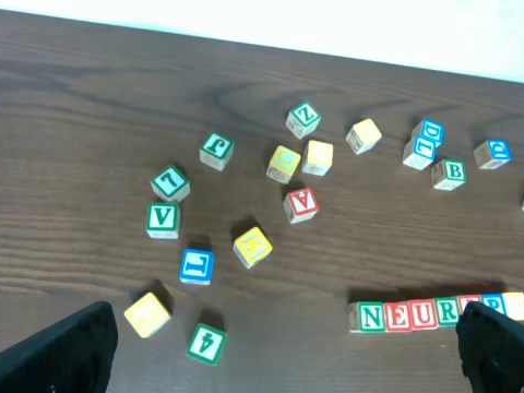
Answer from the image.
[request] Say whether the green block at pixel <445, 304> is less than 70 cm from the pincer tips. Write 1 for yes and 0 for no.
[reply] 1
[request] What's the straight-line gap from fingertip to the yellow-edged cube at pixel <285, 159> in centimetres?
[reply] 33.0 cm
[request] How far does the hand have to reach forward to get level with the yellow-topped cube at pixel <146, 314> in centimetres?
[reply] 17.7 cm
